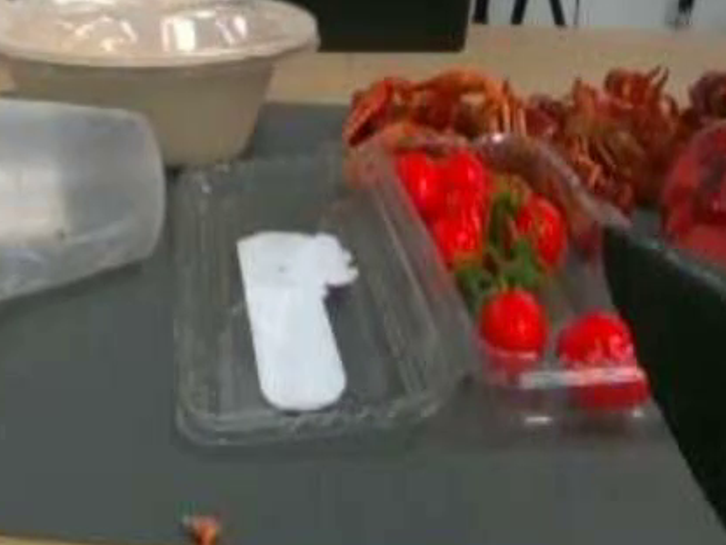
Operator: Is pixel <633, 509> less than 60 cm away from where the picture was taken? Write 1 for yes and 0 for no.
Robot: 1
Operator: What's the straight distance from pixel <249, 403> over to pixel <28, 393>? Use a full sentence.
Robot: As the crow flies, pixel <249, 403> to pixel <28, 393> is 8.8 cm.
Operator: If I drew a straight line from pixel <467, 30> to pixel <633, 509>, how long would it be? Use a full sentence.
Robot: distance from pixel <467, 30> to pixel <633, 509> is roughly 58.9 cm
